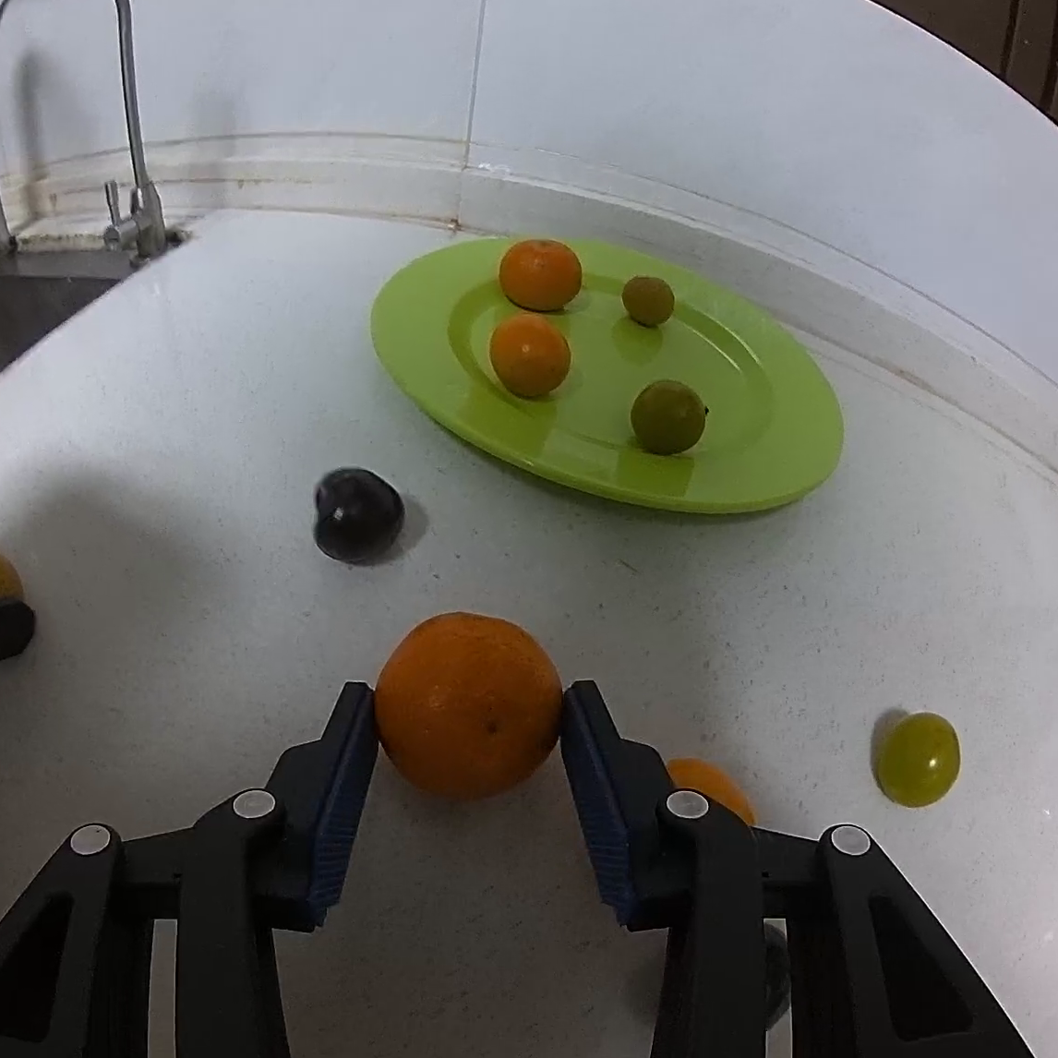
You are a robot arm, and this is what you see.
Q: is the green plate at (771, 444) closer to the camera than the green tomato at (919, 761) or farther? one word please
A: Farther
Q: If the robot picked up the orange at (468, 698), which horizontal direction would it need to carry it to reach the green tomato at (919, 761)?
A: Right
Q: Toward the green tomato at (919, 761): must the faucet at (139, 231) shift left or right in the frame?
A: Right
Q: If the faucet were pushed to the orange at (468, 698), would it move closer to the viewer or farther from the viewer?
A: Closer
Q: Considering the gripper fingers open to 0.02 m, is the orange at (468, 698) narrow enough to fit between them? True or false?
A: False
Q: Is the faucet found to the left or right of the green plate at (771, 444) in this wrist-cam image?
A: Left
